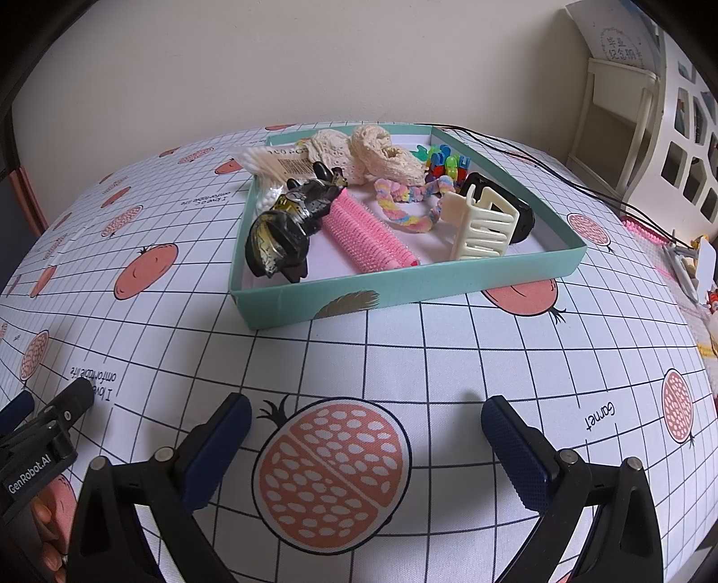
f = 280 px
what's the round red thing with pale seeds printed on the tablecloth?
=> a cut pomegranate
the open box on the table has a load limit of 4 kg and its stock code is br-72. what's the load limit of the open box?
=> 4 kg
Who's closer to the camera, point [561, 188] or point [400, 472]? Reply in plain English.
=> Point [400, 472] is nearer the lens.
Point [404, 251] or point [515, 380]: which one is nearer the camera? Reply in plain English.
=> Closer: point [515, 380]
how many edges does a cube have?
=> a cube has twelve edges.
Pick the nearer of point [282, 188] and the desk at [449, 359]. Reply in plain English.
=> The closer one is the desk at [449, 359].
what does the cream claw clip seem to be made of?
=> plastic
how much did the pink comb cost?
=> i can't tell its price from the photo.
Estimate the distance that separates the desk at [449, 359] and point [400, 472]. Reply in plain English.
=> roughly 6 centimeters
